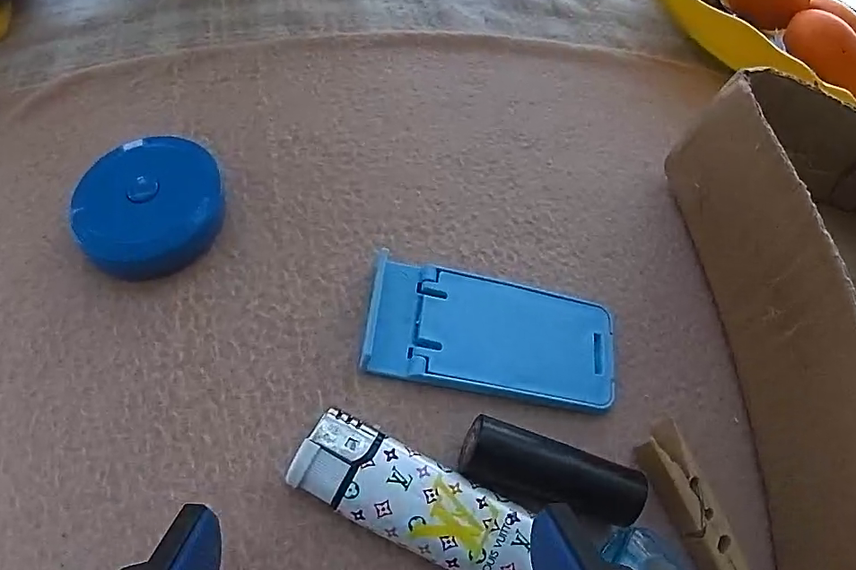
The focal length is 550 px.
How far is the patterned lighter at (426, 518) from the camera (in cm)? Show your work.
Physical size ≈ 2.2 cm
Edges: (411, 548), (452, 471)
Size in the image = √((452 - 411)² + (548 - 471)²) = 87 px
Depth = focal length × physical size / size in the image = 550 × 2.2 / 87 = 13.9 cm
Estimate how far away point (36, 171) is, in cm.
16.4
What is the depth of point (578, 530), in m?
0.098
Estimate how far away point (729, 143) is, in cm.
14.9
